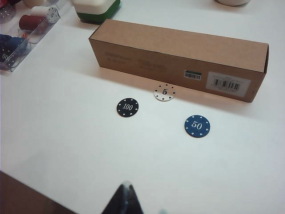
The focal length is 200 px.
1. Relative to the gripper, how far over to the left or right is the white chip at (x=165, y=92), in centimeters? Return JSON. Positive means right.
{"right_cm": 3.9}
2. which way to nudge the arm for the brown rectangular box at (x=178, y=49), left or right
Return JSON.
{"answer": "right"}
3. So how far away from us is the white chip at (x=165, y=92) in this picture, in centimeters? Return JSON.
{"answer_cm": 35.8}
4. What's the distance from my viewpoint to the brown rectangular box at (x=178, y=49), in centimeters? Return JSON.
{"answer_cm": 32.0}
